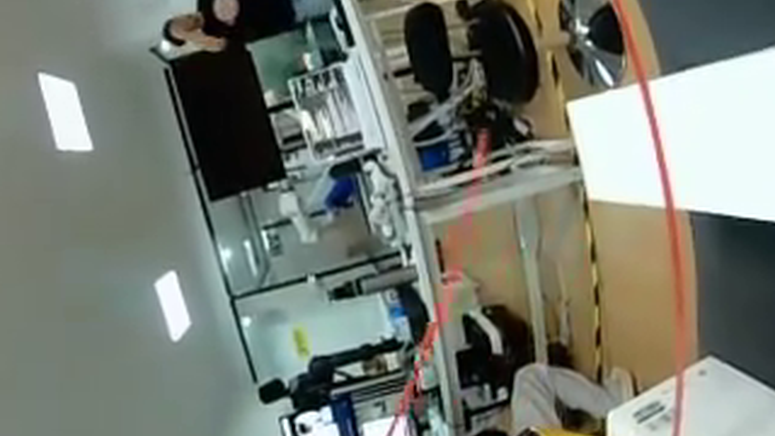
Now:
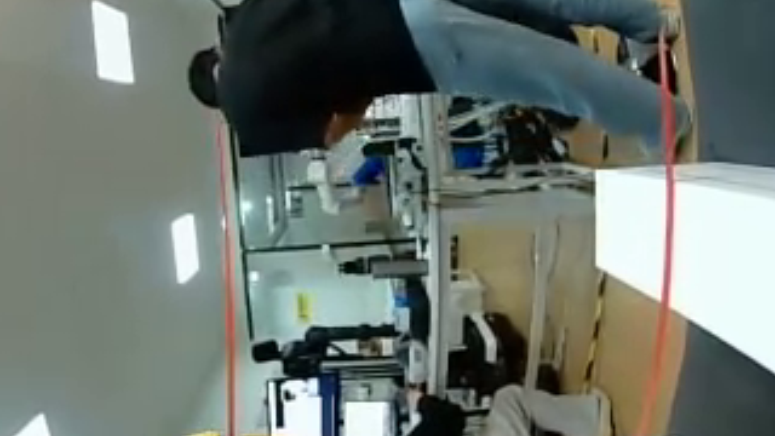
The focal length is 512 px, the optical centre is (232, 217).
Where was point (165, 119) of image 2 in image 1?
[130, 180]
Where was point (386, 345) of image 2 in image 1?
[390, 360]
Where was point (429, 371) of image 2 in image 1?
[440, 374]
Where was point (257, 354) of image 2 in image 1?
[265, 396]
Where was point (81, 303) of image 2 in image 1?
[79, 376]
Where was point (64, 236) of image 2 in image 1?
[50, 312]
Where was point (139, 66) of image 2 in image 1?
[95, 132]
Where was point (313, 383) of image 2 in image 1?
[326, 412]
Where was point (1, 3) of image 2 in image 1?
out of view
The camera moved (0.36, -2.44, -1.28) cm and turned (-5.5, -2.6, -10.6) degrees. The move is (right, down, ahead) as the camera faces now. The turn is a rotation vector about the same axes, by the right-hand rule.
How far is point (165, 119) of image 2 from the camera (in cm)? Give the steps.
In image 1: (130, 180)
Lens distortion: small
With the camera's turn undone = (130, 180) rotated by (5.5, 2.6, 10.6) degrees = (166, 115)
Parallax in y = 115 − 119 = -4 px, too small to triangulate
Estimated depth ≈ 454.0 cm
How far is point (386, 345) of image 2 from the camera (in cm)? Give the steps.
In image 1: (390, 360)
Lens distortion: too large to triangulate
Estimated depth ≈ 344.6 cm
